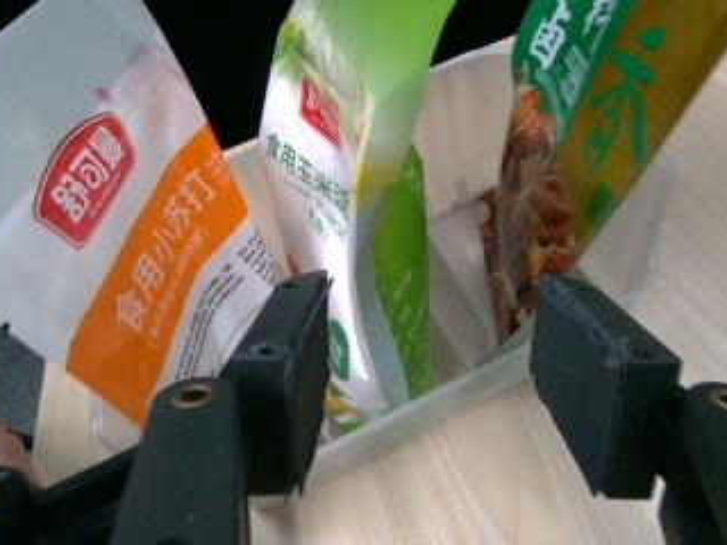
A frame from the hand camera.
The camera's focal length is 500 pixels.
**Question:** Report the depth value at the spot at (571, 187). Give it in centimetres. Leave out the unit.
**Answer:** 16.9

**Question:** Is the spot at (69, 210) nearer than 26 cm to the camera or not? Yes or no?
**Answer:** Yes

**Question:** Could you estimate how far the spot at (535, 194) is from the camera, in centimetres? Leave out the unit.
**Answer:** 19.6

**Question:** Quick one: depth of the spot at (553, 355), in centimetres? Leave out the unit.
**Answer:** 9.1

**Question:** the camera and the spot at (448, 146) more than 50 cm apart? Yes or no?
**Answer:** No

